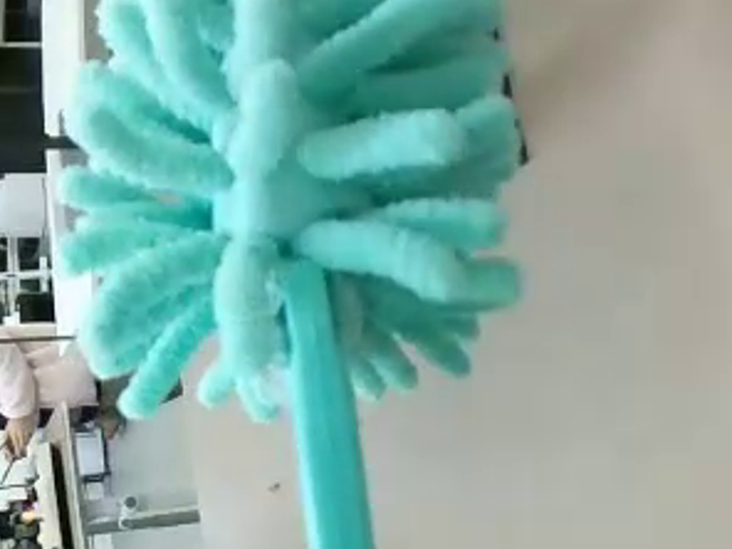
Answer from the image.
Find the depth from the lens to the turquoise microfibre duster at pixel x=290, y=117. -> 13.1 centimeters
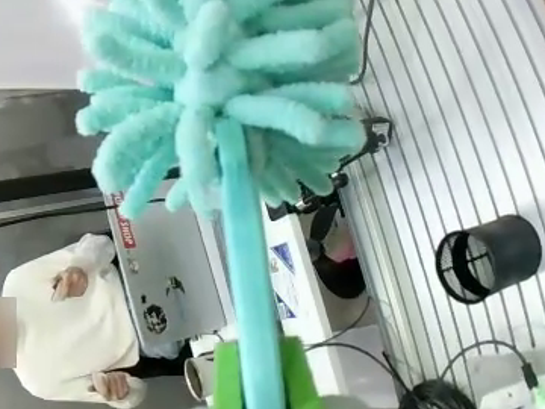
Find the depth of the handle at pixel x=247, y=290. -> 12.7 centimeters
